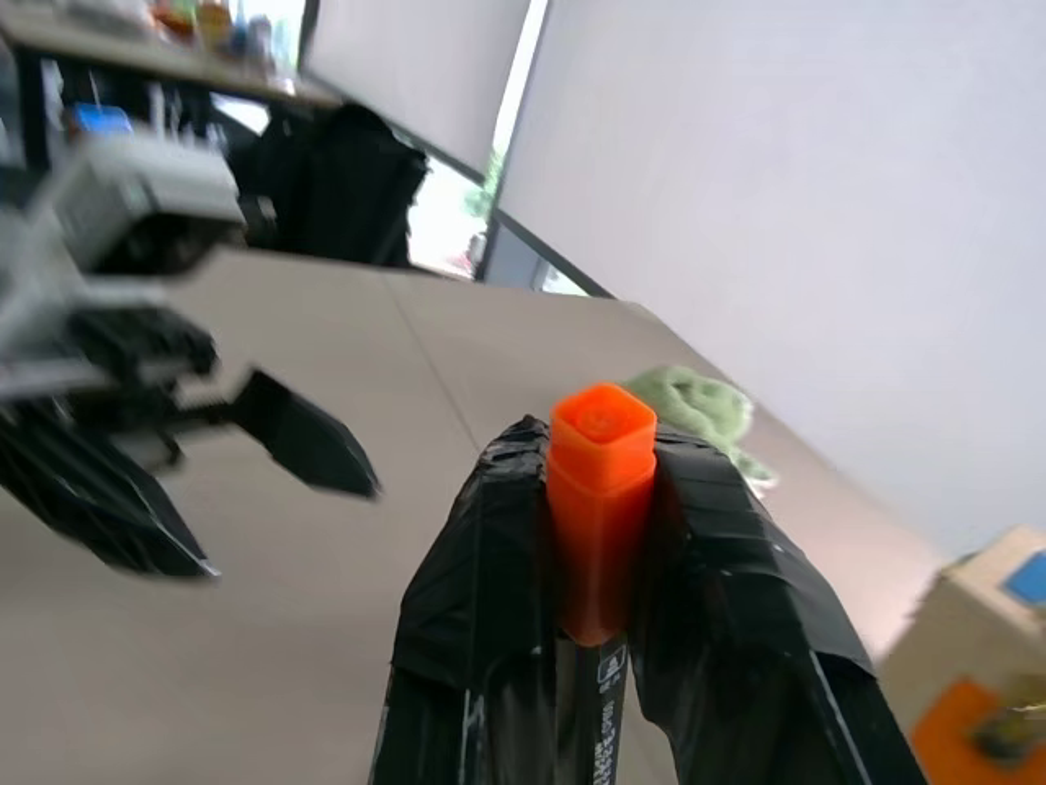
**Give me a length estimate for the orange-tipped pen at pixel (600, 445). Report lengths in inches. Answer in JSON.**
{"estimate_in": 1.3}

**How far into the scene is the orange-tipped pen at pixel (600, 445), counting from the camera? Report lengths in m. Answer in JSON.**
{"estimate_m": 0.069}

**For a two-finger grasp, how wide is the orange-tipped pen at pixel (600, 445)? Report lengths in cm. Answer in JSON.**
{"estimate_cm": 1.1}

